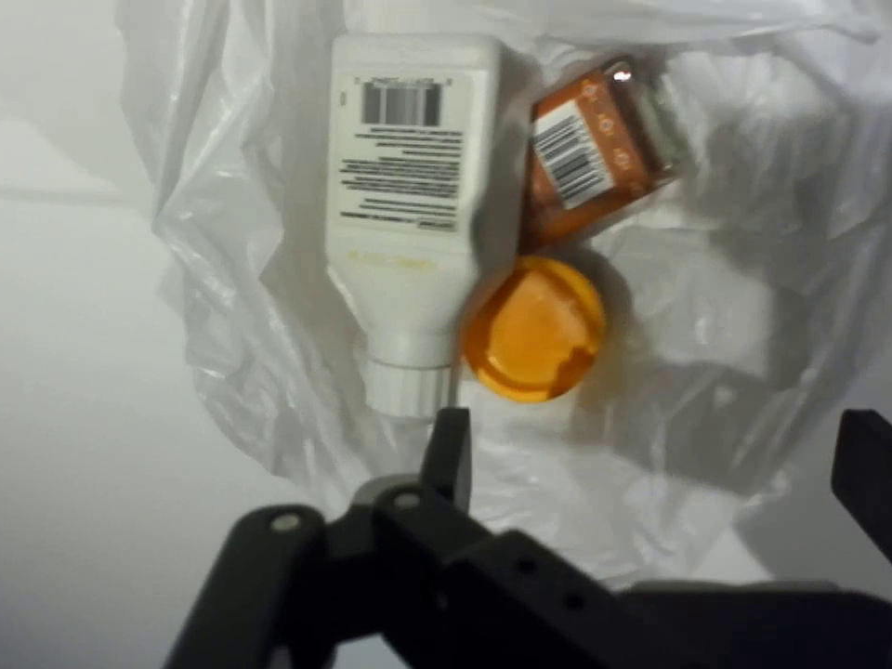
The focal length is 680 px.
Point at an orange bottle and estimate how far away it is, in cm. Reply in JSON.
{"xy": [534, 326], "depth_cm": 26.1}
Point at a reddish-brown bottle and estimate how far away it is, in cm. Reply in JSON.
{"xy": [584, 163], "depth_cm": 22.5}
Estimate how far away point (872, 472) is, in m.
0.14
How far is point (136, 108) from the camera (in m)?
0.30
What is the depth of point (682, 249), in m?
0.26
